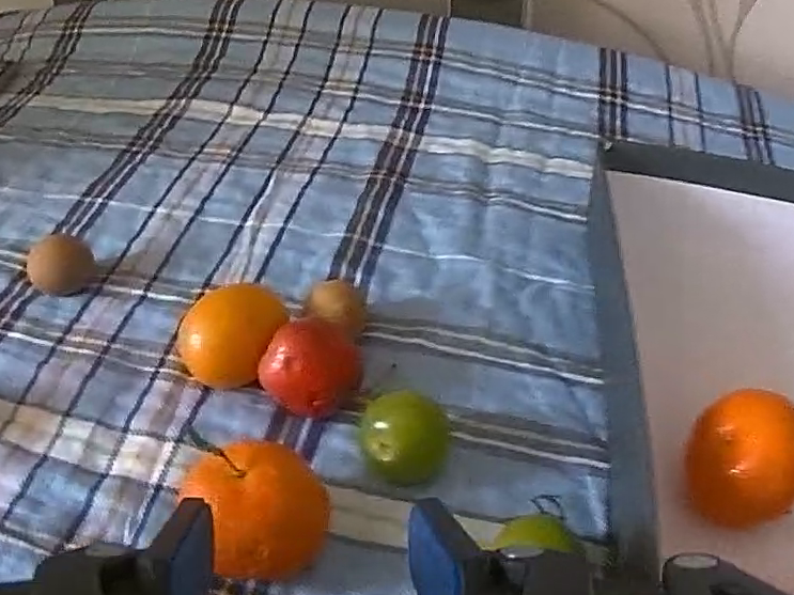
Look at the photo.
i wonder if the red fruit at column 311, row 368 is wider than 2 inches No.
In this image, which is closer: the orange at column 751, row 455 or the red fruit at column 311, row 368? orange
